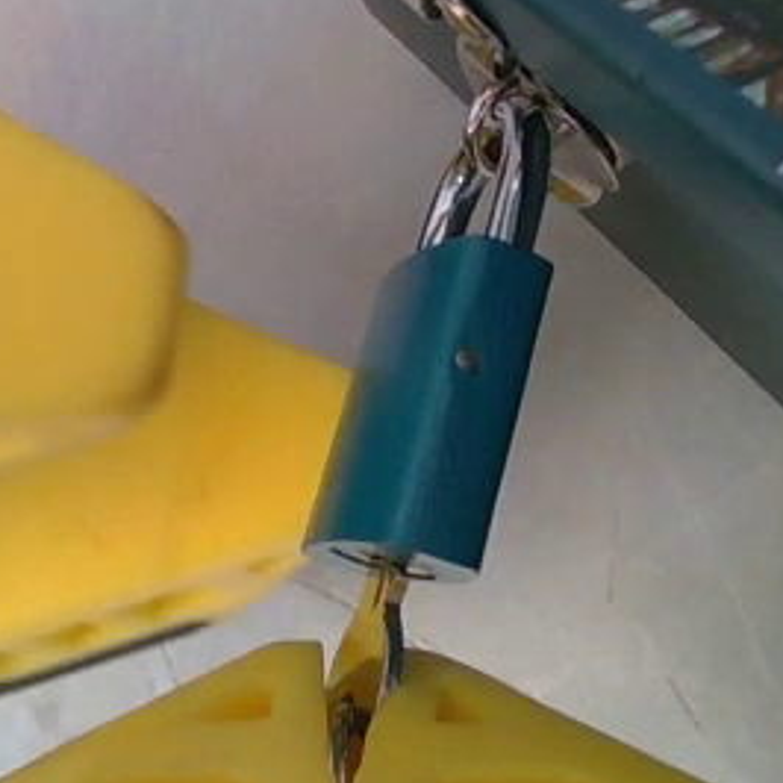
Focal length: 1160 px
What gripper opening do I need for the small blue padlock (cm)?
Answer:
1.3 cm
